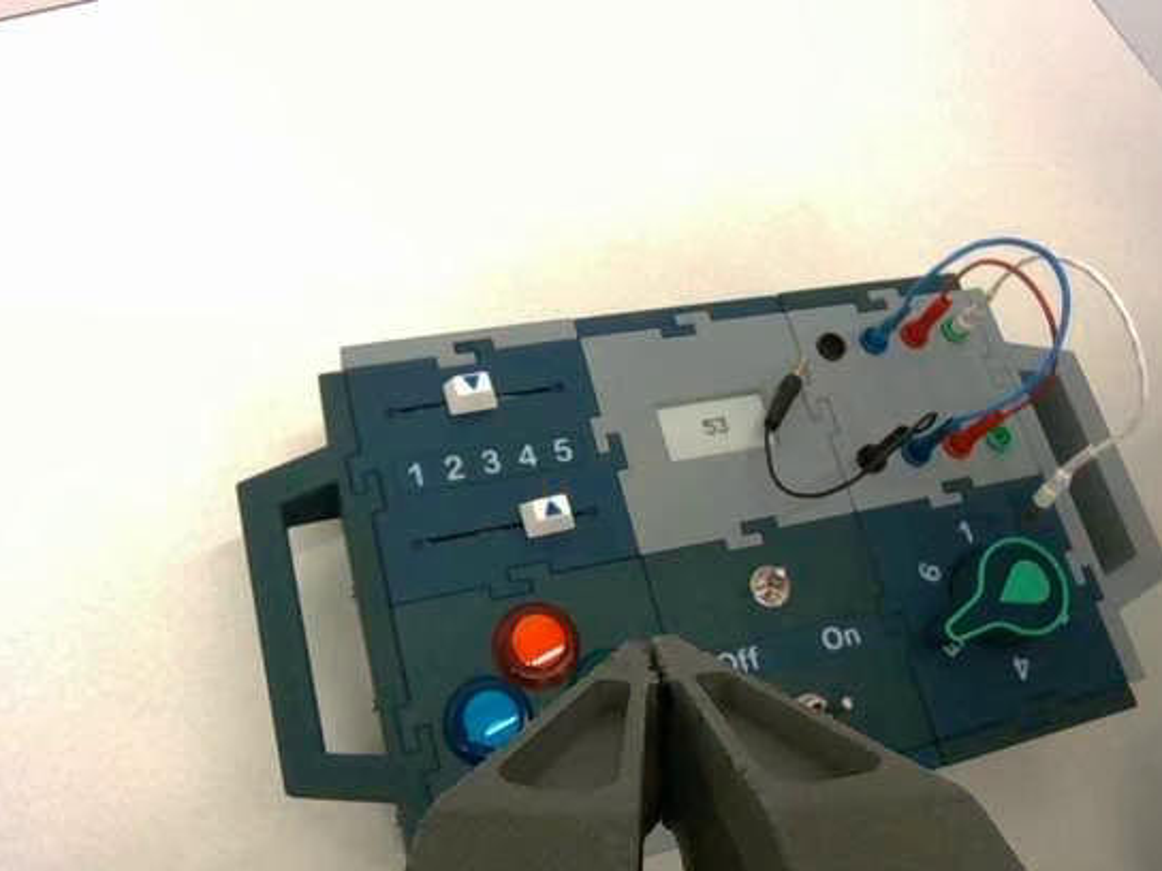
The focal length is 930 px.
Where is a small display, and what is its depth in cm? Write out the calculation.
Position in the image: (714, 430)
Edge pixels: (663, 435), (761, 420)
Apparent span = √((761 - 663)² + (435 - 420)²) = 99 px
Physical span ≈ 4.5 cm
Distance from the camera = focal length × physical span / apparent span = 930 × 4.5 / 99 = 42.3 cm
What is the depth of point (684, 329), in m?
0.411
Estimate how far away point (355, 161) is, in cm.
50.6
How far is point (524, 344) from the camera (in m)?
0.392
